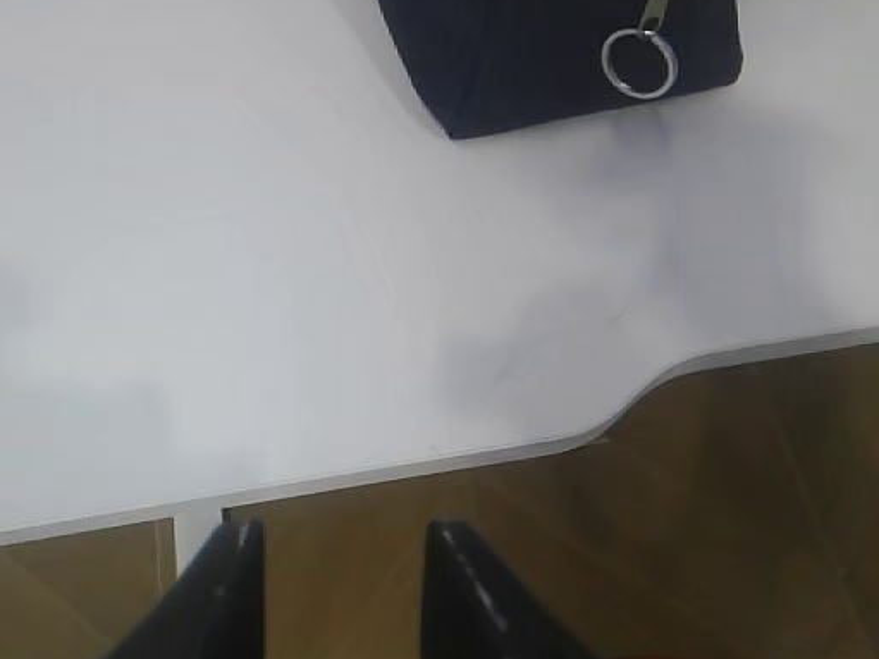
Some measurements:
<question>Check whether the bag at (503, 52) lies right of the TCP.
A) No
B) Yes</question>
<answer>B</answer>
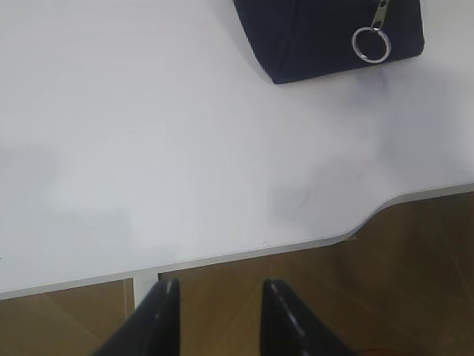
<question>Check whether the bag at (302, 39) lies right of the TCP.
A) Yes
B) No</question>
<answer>A</answer>
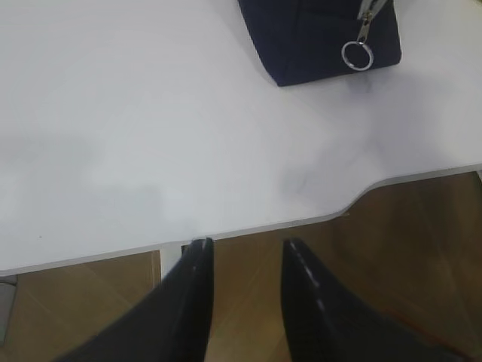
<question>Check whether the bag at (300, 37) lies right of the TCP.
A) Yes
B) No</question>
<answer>A</answer>
